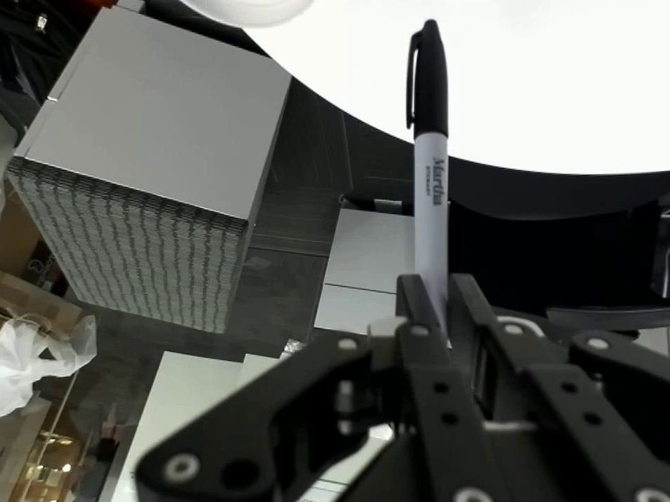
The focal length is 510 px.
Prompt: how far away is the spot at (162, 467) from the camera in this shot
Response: Around 8.4 centimeters.

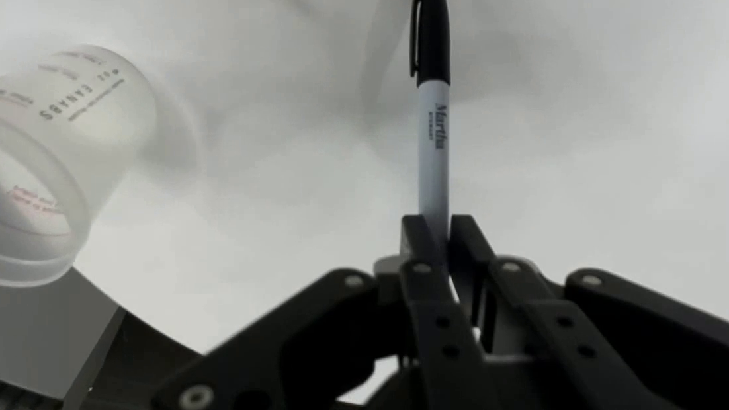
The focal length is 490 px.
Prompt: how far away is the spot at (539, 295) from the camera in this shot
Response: Around 11.5 centimeters.

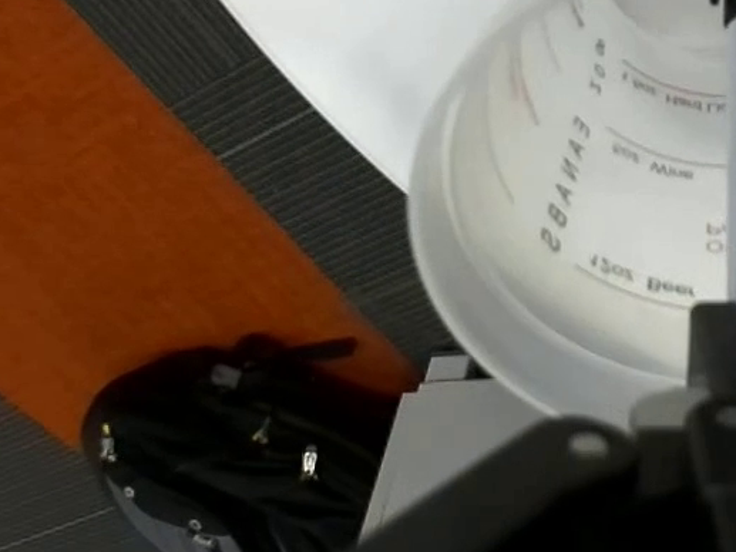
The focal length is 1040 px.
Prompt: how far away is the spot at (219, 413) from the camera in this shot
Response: Around 138.0 centimeters.

